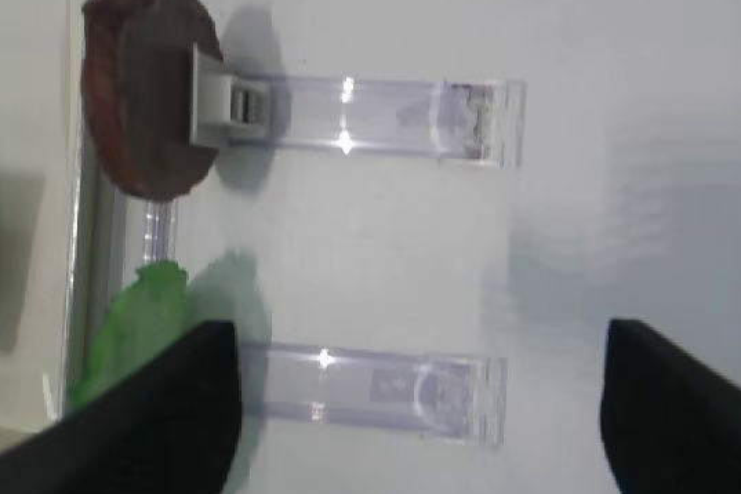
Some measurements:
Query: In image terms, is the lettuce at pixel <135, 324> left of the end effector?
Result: Yes
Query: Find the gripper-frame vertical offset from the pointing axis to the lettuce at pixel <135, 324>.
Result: Down: 6 centimeters
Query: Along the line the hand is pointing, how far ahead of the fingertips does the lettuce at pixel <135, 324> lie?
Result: 12 centimeters
